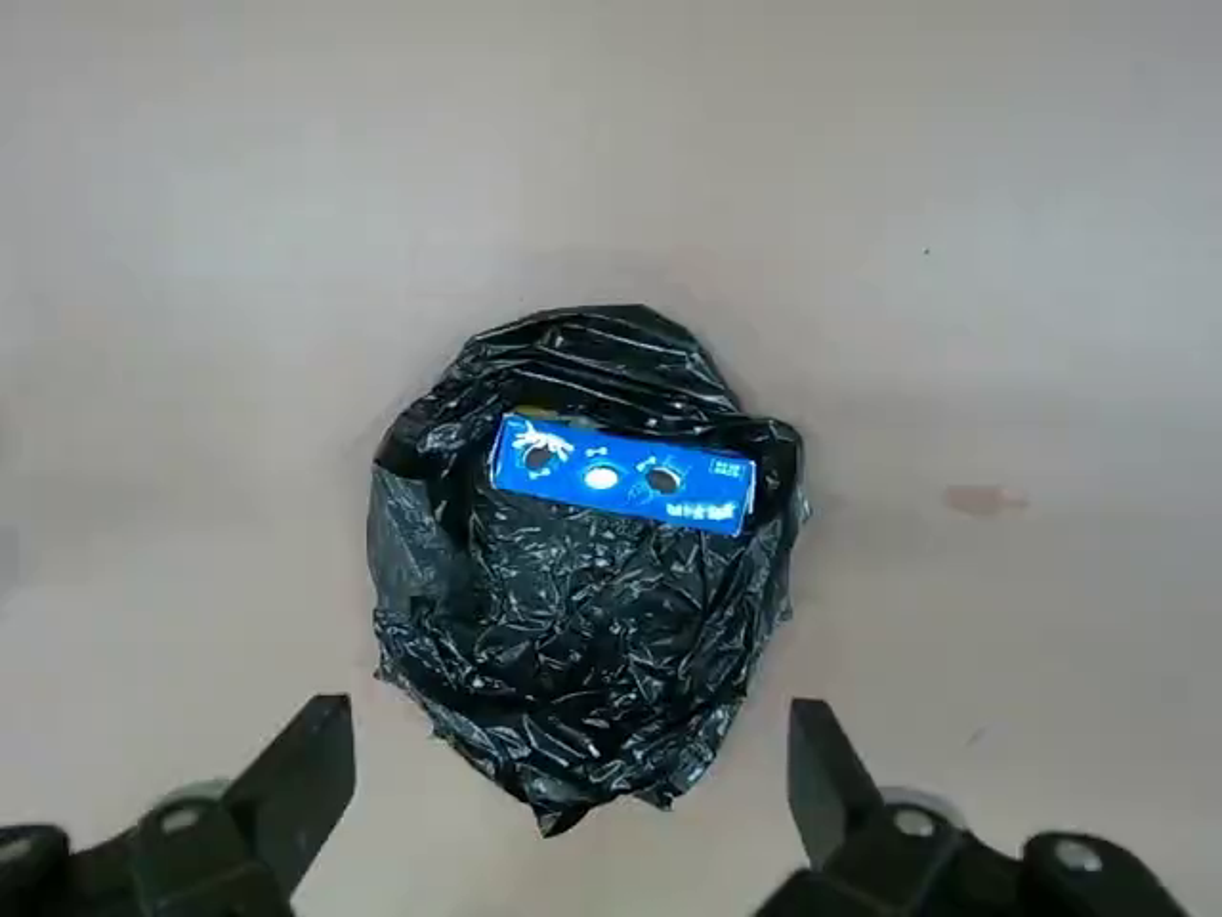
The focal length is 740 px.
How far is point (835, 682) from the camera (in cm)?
60.4
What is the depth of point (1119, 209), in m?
0.527
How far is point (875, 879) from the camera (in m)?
0.083
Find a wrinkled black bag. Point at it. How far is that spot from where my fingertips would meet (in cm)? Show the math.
Where the fingertips would meet: at (575, 709), depth ≈ 15.6 cm
Wrinkled black bag: at (575, 644), depth ≈ 58.9 cm
Ahead = object depth - fingertip depth = 58.9 - 15.6 = 43.3 cm
Right of the fingertips ≈ -2.3 cm
Down from the fingertips ≈ 8.9 cm
Total distance = √(ahead² + right² + down²) = √(43.3² + (-2.3)² + 8.9²) = 44.3 cm
